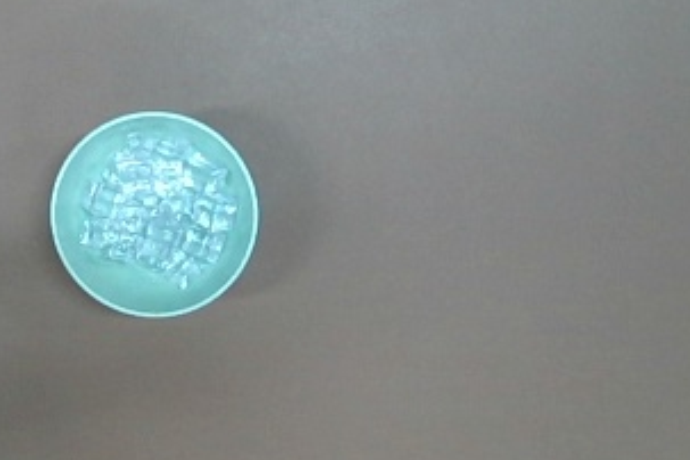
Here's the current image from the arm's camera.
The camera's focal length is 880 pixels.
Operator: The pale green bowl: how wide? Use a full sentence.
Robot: Side to side, the width of the pale green bowl is about 13.9 cm.
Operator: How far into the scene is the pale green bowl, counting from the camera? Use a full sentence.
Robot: The pale green bowl lies at roughly 59.5 cm from the camera.
